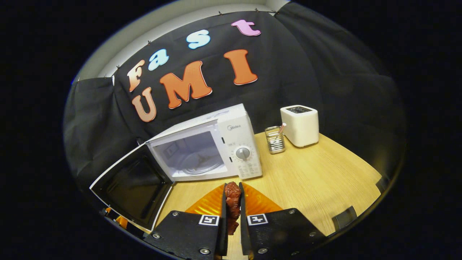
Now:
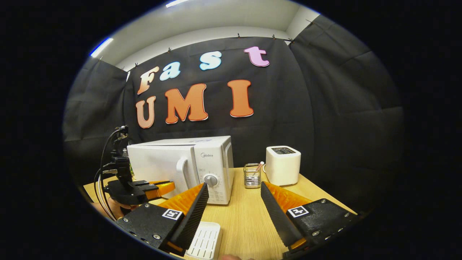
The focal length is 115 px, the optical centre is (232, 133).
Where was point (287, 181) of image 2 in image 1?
[310, 140]
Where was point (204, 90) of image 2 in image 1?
[200, 66]
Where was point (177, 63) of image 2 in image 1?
[163, 50]
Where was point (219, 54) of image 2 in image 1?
[206, 31]
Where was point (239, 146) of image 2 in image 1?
[252, 113]
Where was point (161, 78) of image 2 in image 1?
[150, 68]
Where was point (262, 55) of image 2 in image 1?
[250, 26]
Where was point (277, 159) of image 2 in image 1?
[296, 118]
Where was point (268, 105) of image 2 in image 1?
[270, 70]
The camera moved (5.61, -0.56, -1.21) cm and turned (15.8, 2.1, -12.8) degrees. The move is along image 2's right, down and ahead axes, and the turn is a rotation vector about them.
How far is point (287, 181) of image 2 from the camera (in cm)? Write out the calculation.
Same point in image 1: (310, 140)
Lens distortion: too large to triangulate
Depth ≈ 37.1 cm
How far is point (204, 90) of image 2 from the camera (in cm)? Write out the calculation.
Same point in image 1: (200, 66)
Lens distortion: too large to triangulate
Depth ≈ 72.4 cm
